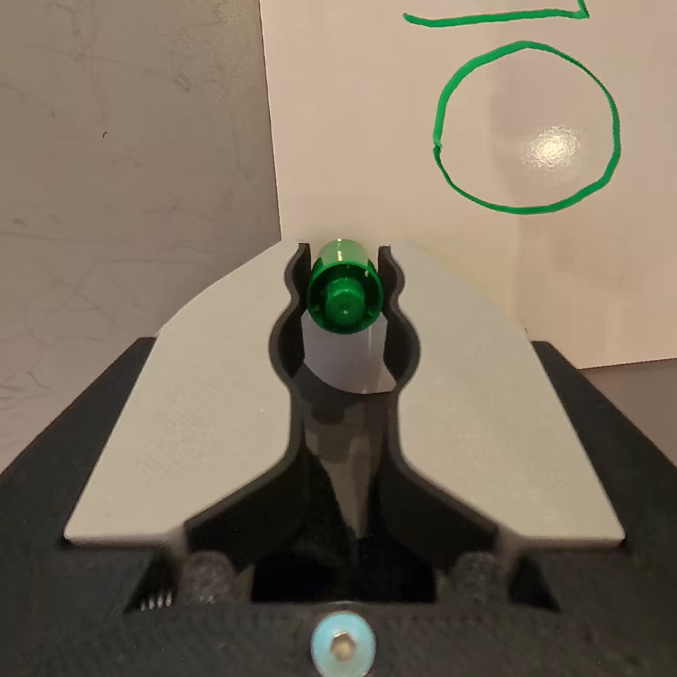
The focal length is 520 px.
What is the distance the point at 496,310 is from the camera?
0.328 feet

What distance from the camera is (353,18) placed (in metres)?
0.148

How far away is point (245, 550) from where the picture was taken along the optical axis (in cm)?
7.4

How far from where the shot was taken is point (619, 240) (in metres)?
0.156

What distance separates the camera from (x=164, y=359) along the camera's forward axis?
9.0 cm

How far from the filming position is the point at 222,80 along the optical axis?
14.4 centimetres

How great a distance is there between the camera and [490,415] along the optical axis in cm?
8.0
